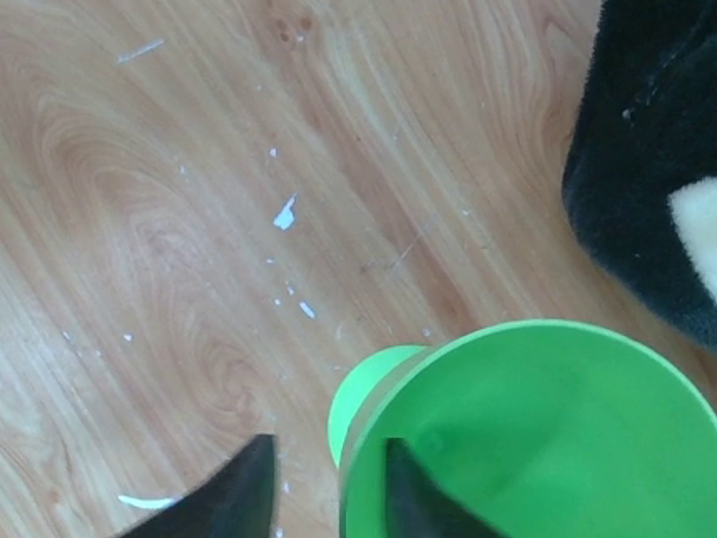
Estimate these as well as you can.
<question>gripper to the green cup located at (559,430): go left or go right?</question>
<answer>right</answer>
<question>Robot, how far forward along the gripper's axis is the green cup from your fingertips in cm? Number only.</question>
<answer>0.9</answer>
